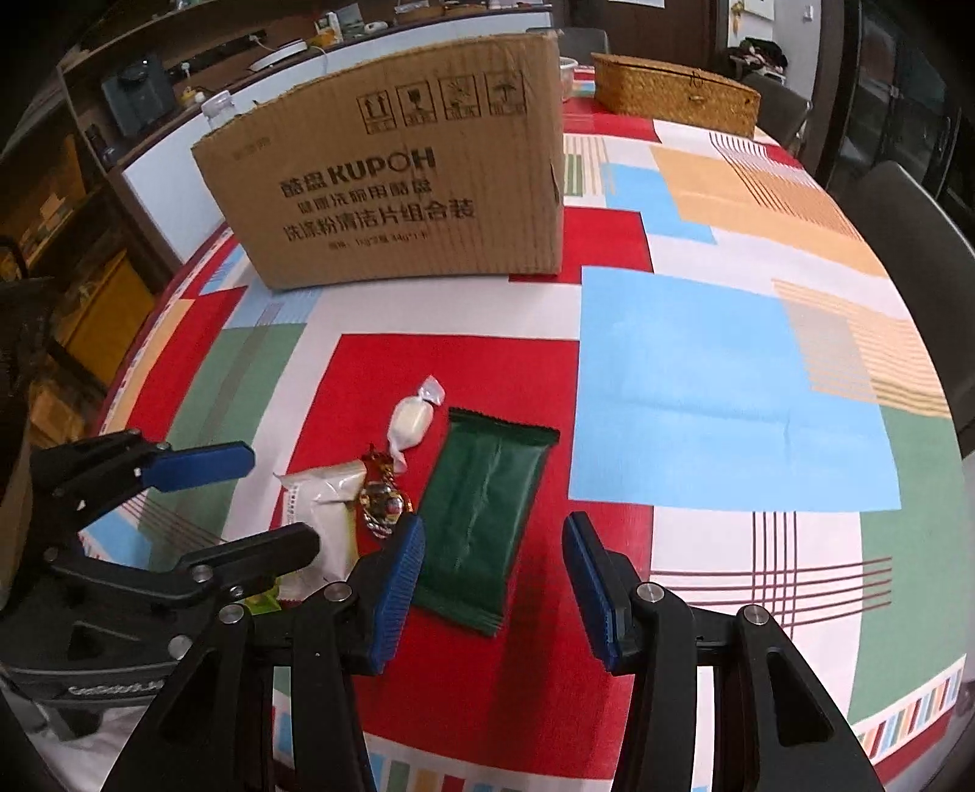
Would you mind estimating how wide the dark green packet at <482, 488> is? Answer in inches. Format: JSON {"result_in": 1.8}
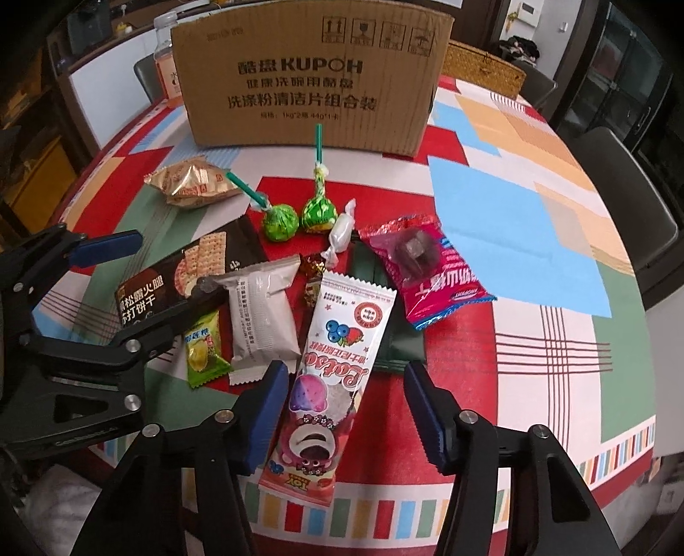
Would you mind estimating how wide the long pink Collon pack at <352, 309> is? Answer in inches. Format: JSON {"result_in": 1.3}
